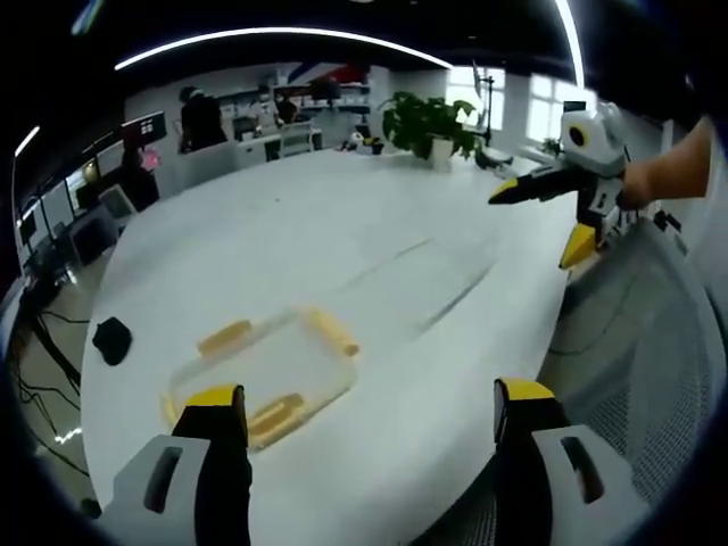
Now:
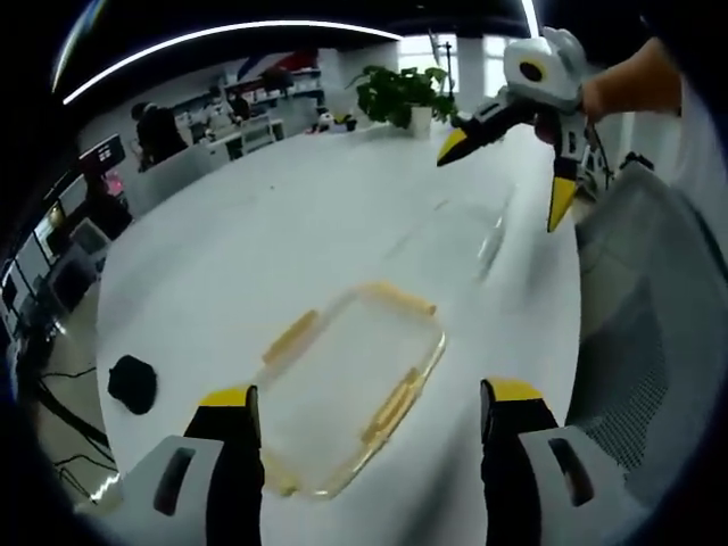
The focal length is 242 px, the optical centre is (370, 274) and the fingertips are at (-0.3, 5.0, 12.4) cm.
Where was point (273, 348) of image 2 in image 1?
[207, 342]
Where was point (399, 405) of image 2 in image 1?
[274, 421]
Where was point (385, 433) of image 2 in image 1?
[258, 441]
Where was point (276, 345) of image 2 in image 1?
[211, 340]
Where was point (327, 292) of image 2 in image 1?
[275, 306]
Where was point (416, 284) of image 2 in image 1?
[354, 320]
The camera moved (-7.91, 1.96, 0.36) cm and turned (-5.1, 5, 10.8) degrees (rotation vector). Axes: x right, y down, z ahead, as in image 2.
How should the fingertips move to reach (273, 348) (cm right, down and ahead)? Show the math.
Match in image 1: (207, 342)
Lens distortion: too large to triangulate
Estimated depth ~ 16.5 cm
Right of the camera ~ -7.2 cm
Down from the camera ~ 5.6 cm
Offset = (right, down, depth) - fingertips = (-7.2, 5.6, 16.5) - (-0.3, 5.0, 12.4) = (-6.9, 0.6, 4.1) cm
Between the fingers? no
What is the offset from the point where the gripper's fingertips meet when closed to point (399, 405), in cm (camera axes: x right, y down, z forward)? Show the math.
Match in image 1: (274, 421)
Lens distortion: too large to triangulate
Estimated depth ~ 13.8 cm
Right of the camera ~ 1.9 cm
Down from the camera ~ 8.4 cm
Offset = (right, down, depth) - fingertips = (1.9, 8.4, 13.8) - (-0.3, 5.0, 12.4) = (2.2, 3.4, 1.4) cm
Between the fingers? no
